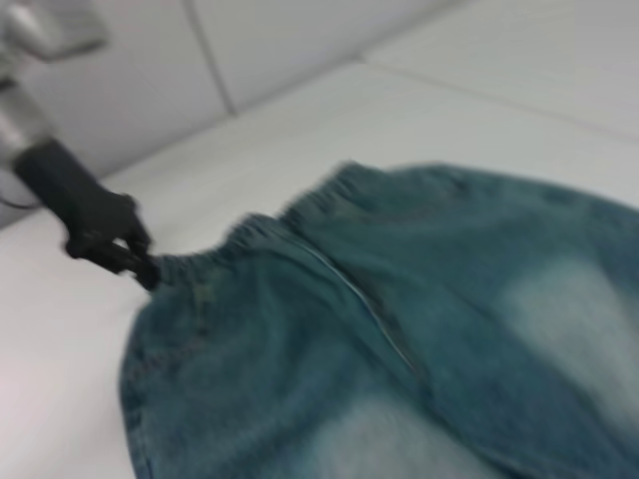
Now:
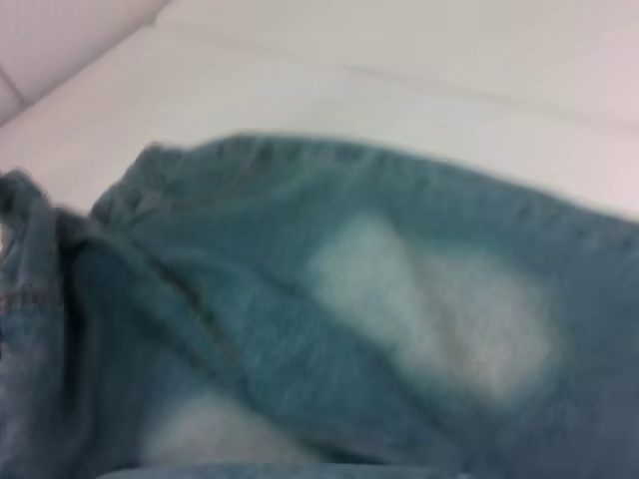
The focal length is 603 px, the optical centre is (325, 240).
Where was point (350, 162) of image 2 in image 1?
[557, 204]
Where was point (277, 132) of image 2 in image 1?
[475, 167]
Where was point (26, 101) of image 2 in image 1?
[234, 109]
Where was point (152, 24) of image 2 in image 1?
[357, 58]
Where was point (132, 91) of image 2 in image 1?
[333, 114]
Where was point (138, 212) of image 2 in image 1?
[330, 217]
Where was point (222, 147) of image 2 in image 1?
[420, 172]
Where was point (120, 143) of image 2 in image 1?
[317, 158]
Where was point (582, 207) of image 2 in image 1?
out of view
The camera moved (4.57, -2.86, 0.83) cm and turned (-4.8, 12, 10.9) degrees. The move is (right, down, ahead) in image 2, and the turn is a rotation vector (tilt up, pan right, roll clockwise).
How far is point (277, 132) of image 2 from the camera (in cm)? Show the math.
Match in image 1: (475, 167)
Lens distortion: small
Corrected for the turn = (475, 167) rotated by (4.8, -12, -10.9) degrees = (327, 103)
Shift in x = 327 − 277 = 50 px
Pixels from centre = 327 − 325 = 2 px
Depth = (focal length × move right − pixels from centre × move ahead) / shift = (603 × 4.57 − 2 × 0.83) / 50 = (2755.71 − 1.66) / 50 = 2754.05 / 50 = 55.1 cm
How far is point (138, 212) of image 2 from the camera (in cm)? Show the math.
Match in image 1: (330, 217)
Lens distortion: small
Corrected for the turn = (330, 217) rotated by (4.8, -12, -10.9) degrees = (193, 177)
Shift in x = 193 − 138 = 55 px
Pixels from centre = 193 − 325 = -132 px
Depth = (focal length × move right − pixels from centre × move ahead) / shift = (603 × 4.57 − (-132) × 0.83) / 55 = (2755.71 − (-109.56)) / 55 = 2865.27 / 55 = 52.1 cm
